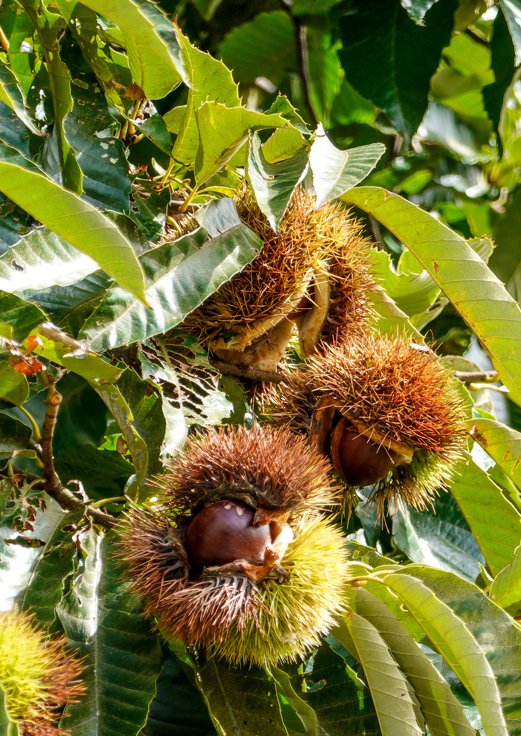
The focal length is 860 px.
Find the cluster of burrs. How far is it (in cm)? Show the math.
Pixel: (307, 446)
Edge pixels: (223, 656), (359, 225)
Size in pixels = sqrt((359 - 223)^2 + (656 - 225)^2) = 452 px
Actual size ≈ 18.3 cm
Depth = focal length * actual size / size in pixels = 860 * 18.3 / 452 = 34.8 cm
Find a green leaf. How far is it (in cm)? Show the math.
Pixel: (170, 286)
Edge pixels: (88, 342), (251, 232)
Size in pixels = sqrt((251 - 88)^2 + (342 - 232)^2) = 197 px
Actual size ≈ 7.2 cm
Depth = focal length * actual size / size in pixels = 860 * 7.2 / 197 = 31.4 cm
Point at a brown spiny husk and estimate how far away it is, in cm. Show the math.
Pixel: (226, 587)
Edge pixels: (182, 640), (286, 430)
Size in pixels = sqrt((286 - 182)^2 + (640 - 430)^2) = 234 px
Actual size ≈ 8.1 cm
Depth = focal length * actual size / size in pixels = 860 * 8.1 / 234 = 29.8 cm
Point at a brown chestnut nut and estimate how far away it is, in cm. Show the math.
Pixel: (226, 536)
Edge pixels: (186, 539), (269, 533)
Size in pixels = sqrt((269 - 186)^2 + (539 - 533)^2) = 83 px
Actual size ≈ 2.8 cm
Depth = focal length * actual size / size in pixels = 860 * 2.8 / 83 = 29.0 cm
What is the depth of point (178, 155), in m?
0.375
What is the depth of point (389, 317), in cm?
42.0
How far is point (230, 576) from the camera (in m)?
0.286
